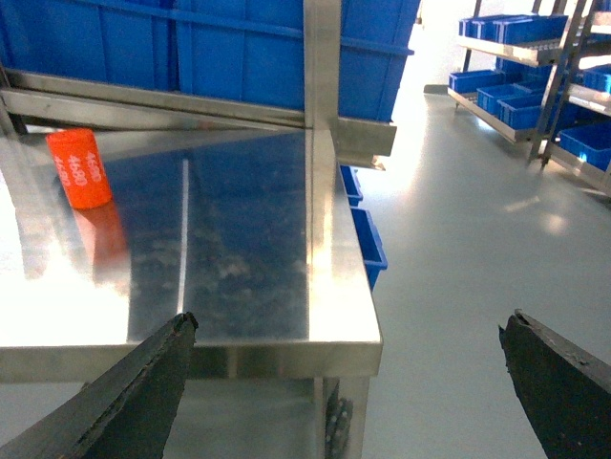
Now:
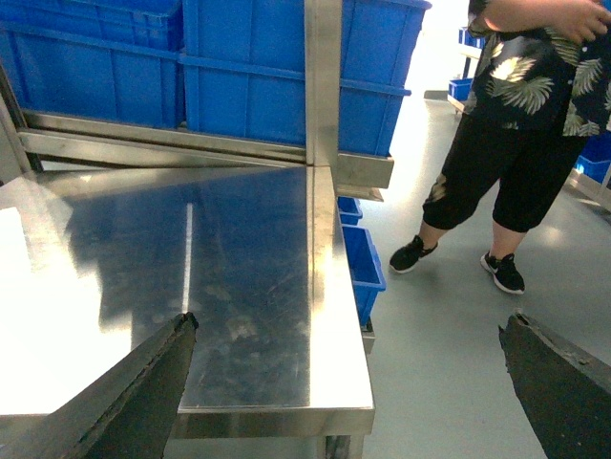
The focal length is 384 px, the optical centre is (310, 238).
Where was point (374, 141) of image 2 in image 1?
[376, 104]
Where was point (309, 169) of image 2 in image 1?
[308, 132]
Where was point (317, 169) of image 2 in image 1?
[316, 132]
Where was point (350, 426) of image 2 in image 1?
[355, 364]
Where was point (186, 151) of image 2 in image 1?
[179, 114]
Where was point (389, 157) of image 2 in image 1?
[392, 123]
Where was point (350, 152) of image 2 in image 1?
[351, 117]
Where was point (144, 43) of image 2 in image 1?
[135, 0]
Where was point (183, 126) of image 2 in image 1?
[176, 89]
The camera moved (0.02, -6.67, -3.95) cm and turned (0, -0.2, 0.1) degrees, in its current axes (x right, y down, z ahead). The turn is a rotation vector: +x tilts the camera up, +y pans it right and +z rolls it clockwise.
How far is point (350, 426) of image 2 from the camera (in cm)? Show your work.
Same point in image 1: (355, 364)
Lens distortion: small
Corrected for the turn = (355, 364) rotated by (0, 0.2, -0.1) degrees = (357, 364)
Shift in y = 364 - 426 = -62 px
Pixels from centre = 364 - 238 = 126 px
Depth = (focal length * move down - pixels from centre * move ahead) / shift = (384 * (-6.67) - 126 * (-3.95)) / (-62) = (-2561.28 - (-497.7)) / (-62) = -2063.58 / (-62) = 33.3 cm
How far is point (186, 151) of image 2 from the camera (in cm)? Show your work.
Same point in image 1: (179, 114)
Lens distortion: small
Corrected for the turn = (179, 114) rotated by (0, 0.2, -0.1) degrees = (180, 114)
Shift in y = 114 - 151 = -37 px
Pixels from centre = 114 - 238 = -124 px
Depth = (focal length * move down - pixels from centre * move ahead) / shift = (384 * (-6.67) - (-124) * (-3.95)) / (-37) = (-2561.28 - 489.8) / (-37) = -3051.08 / (-37) = 82.5 cm
